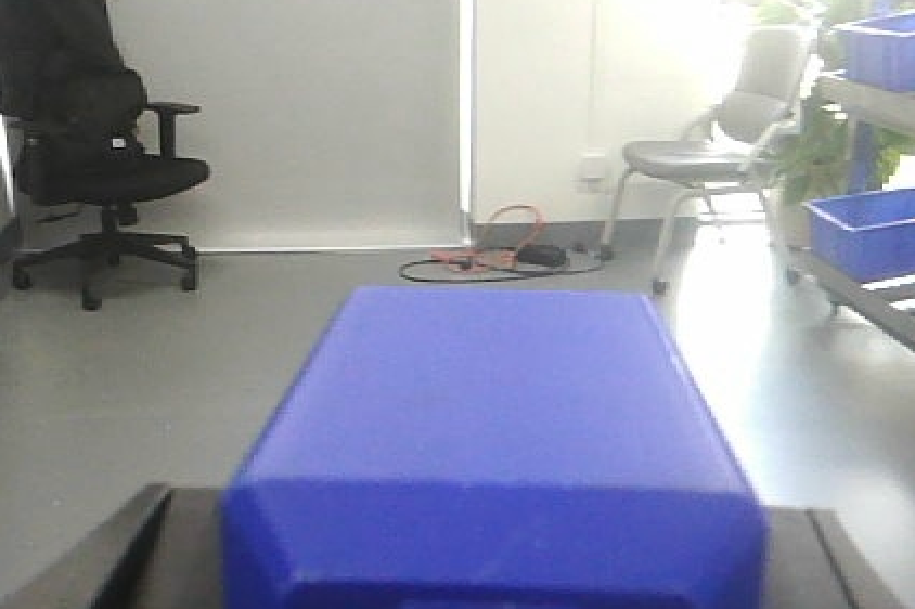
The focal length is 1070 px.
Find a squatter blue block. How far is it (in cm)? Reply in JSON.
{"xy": [495, 532], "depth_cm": 7.7}
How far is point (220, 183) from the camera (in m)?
3.60
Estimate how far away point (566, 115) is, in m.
3.58
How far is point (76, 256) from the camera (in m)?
3.38
